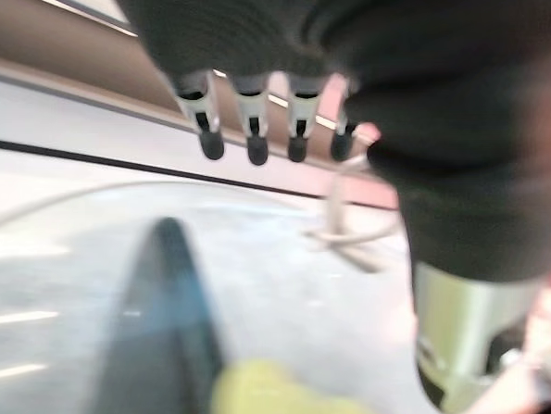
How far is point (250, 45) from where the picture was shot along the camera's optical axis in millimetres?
76

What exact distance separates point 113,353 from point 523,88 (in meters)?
0.186

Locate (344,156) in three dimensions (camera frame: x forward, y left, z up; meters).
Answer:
(0.165, -0.039, 0.029)

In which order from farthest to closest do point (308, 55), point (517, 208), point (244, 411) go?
1. point (244, 411)
2. point (308, 55)
3. point (517, 208)

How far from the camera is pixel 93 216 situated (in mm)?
236

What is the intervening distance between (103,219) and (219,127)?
149 mm

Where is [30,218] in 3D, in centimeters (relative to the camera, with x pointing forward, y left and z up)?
(20.8, 17.8, -0.8)

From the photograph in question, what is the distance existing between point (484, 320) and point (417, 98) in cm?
4.8

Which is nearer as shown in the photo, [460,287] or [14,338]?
[460,287]

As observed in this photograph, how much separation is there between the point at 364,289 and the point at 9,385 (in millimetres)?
306

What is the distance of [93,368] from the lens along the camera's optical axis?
13.8 centimetres

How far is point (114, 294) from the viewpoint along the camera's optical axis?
0.180m

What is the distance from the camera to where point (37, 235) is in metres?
0.197

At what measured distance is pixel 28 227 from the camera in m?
0.201

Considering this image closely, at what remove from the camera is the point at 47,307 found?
15.5cm

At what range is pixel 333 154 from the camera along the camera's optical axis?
0.549 ft

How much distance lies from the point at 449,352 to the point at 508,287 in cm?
2.7

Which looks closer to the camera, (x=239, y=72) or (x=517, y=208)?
(x=517, y=208)

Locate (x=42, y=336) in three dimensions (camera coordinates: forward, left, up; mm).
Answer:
(141, 118, -66)

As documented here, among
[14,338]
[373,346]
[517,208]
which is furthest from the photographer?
[373,346]

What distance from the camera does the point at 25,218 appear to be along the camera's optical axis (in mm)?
206

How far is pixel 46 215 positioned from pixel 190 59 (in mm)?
205
